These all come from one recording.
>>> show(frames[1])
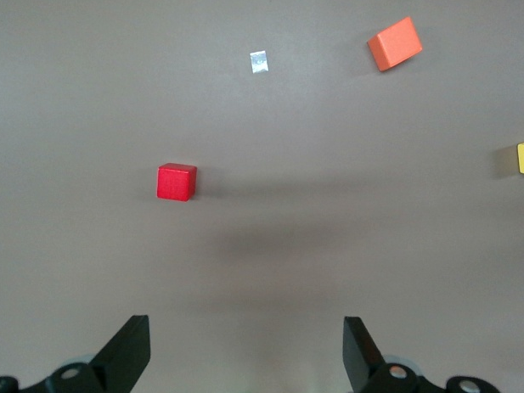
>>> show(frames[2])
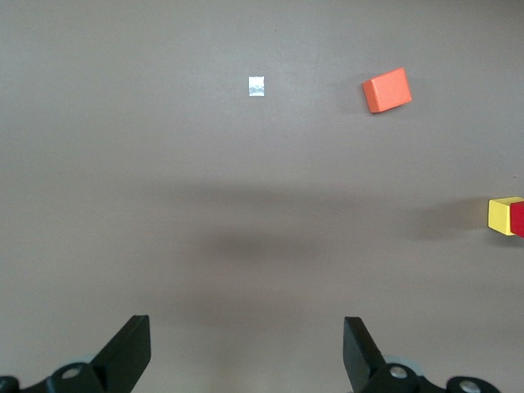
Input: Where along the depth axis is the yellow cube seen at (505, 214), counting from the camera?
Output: Its depth is about 51.6 cm.
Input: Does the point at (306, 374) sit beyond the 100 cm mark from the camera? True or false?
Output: False.
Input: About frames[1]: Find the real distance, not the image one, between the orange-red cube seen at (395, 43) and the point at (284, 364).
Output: Around 58.8 cm, point to point.
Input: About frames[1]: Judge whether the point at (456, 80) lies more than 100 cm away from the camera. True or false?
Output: False.
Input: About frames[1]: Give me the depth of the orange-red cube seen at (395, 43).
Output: Its depth is about 44.8 cm.
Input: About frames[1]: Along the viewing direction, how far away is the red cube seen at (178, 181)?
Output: Depth: 51.0 cm.
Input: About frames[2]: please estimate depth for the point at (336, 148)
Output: Close to 53.9 cm.
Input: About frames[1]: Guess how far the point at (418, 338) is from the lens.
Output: 61.1 cm from the camera.
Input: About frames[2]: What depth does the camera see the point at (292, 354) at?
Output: I'd say 62.3 cm.
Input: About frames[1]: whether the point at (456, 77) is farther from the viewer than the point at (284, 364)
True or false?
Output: False.
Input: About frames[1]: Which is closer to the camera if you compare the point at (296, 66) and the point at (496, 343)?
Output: I'd say the point at (296, 66).
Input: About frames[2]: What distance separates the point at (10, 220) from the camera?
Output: Around 57.9 cm.
